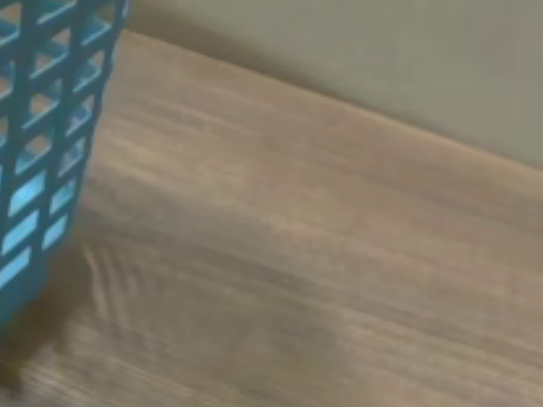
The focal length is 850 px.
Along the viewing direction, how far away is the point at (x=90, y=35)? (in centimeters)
34.4 centimeters
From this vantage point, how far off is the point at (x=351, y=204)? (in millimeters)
577 millimeters
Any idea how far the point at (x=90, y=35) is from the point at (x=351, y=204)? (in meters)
0.274 meters
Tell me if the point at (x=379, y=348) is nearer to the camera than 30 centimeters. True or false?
False
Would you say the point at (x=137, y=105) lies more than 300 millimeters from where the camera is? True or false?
True
